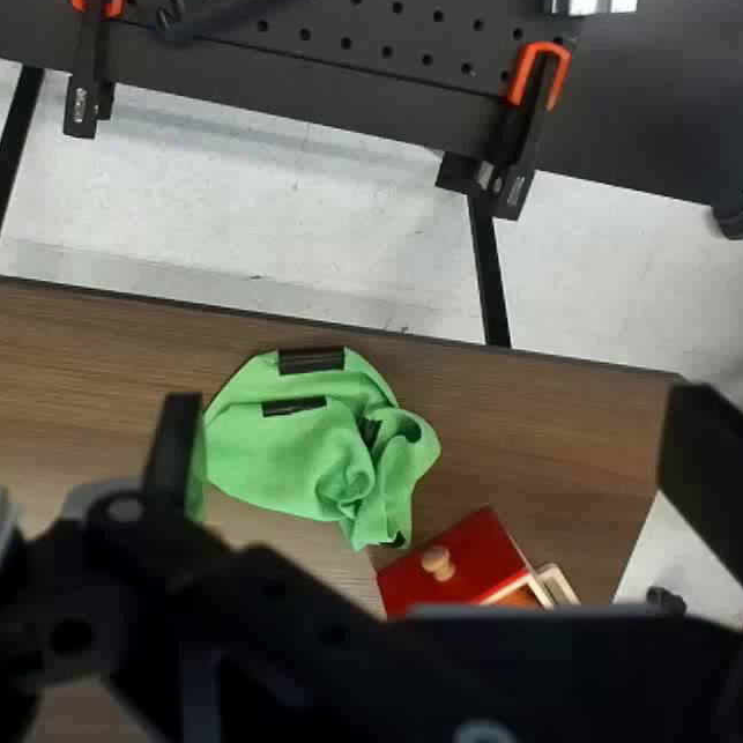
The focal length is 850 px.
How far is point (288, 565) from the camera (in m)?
0.10
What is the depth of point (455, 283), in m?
1.43
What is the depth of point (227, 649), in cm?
8.8
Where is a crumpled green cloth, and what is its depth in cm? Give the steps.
Location: (306, 443)
Opposite edges: (304, 518), (337, 346)
Span in pixels = √((337 − 304)² + (518 − 346)²) = 175 px
Physical span ≈ 13.6 cm
Depth = focal length × physical span ÷ span in pixels = 850 × 13.6 ÷ 175 = 66.1 cm
